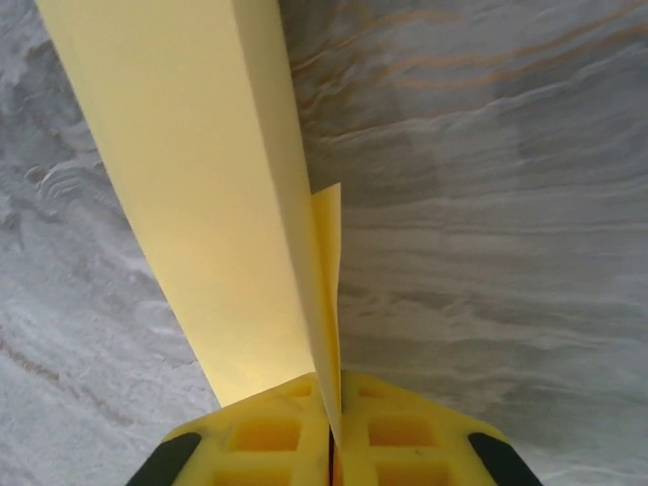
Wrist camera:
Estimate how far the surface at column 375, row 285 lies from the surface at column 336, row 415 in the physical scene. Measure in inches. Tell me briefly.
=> 1.2 inches
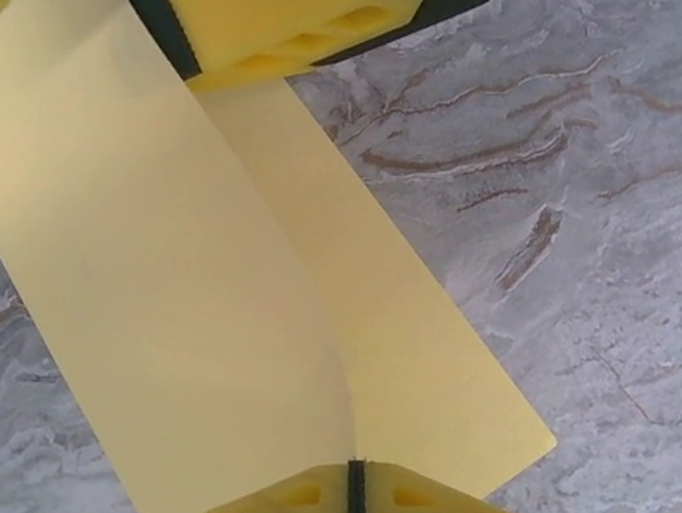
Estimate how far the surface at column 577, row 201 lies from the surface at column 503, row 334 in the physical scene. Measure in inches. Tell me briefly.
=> 1.5 inches
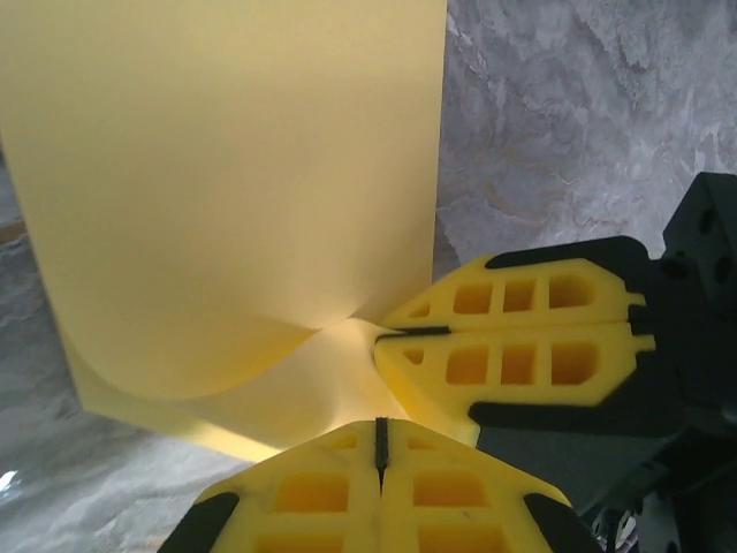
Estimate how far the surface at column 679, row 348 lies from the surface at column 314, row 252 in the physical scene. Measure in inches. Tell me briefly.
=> 3.2 inches
